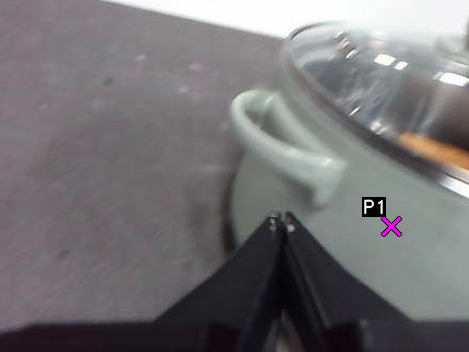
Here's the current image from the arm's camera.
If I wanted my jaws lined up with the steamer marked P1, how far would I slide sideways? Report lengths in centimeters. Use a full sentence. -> The left-right offset of the steamer marked P1 with respect to the end effector is 5.1 centimeters right.
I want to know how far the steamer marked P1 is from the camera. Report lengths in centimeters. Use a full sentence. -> Judging by eye, the steamer marked P1 is 22.5 centimeters from the camera.
